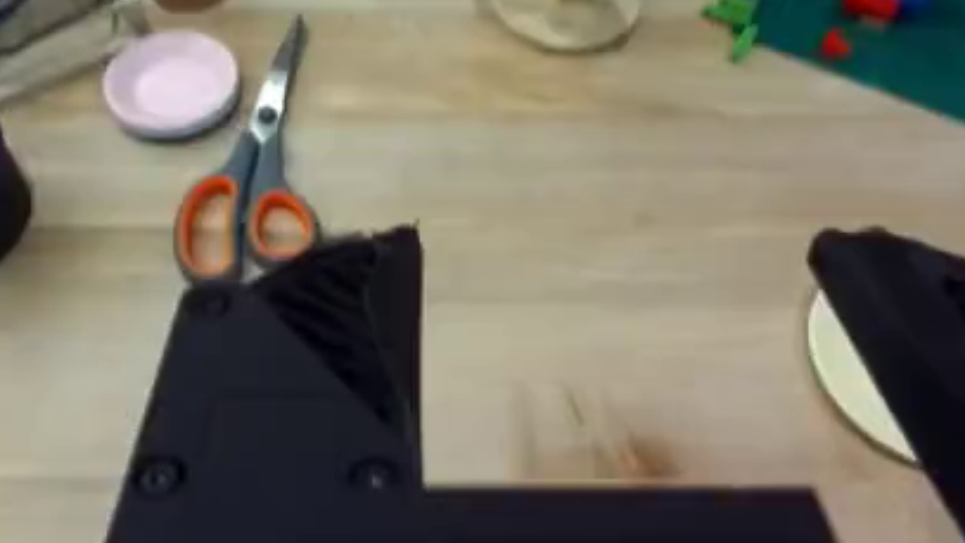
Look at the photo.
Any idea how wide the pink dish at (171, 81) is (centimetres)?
8.1 centimetres
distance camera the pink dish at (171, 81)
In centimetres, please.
53.0 centimetres
